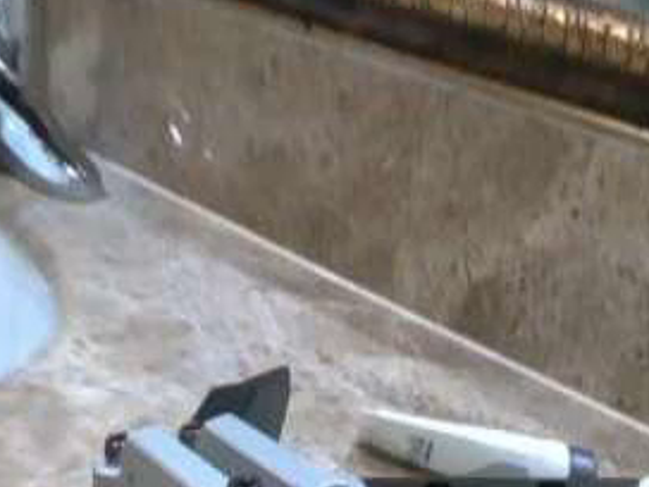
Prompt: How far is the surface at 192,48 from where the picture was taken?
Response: 62.4 centimeters

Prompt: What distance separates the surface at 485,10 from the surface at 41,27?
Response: 33.7 centimeters

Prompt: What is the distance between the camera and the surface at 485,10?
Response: 47.6 centimeters

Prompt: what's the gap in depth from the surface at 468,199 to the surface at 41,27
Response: 10.5 centimeters

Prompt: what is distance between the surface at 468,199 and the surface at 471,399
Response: 10.4 centimeters

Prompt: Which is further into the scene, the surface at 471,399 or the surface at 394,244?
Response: The surface at 394,244

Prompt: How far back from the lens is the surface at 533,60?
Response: 46.7 centimeters

